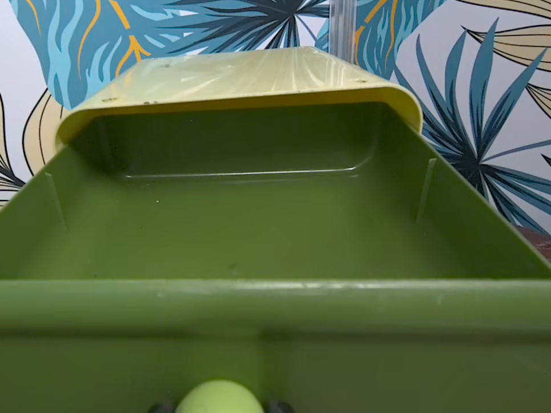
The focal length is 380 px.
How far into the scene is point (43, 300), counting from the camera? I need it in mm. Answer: About 78 mm.
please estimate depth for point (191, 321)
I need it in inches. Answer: Maybe 3.2 in.
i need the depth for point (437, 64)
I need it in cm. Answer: Depth: 65.4 cm.
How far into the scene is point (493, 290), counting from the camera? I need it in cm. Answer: 8.9 cm or so.
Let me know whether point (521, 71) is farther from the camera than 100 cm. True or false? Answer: False.
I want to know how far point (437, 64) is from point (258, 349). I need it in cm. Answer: Roughly 66.6 cm in a straight line.
